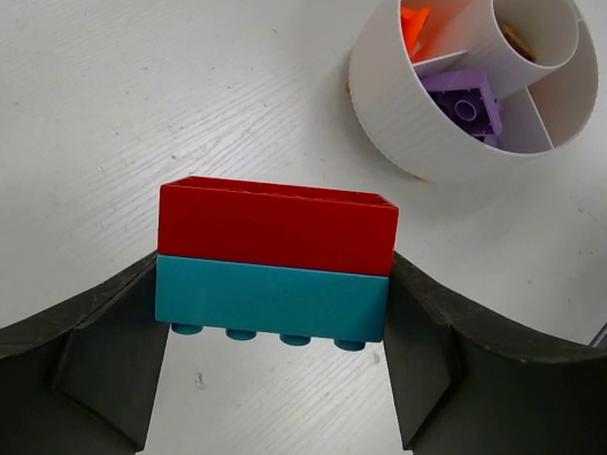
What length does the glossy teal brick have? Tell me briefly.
Maybe 6.3 centimetres.
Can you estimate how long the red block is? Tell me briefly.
Estimated 6.3 centimetres.
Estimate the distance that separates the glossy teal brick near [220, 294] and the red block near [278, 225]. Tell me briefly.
That's roughly 2.5 centimetres.
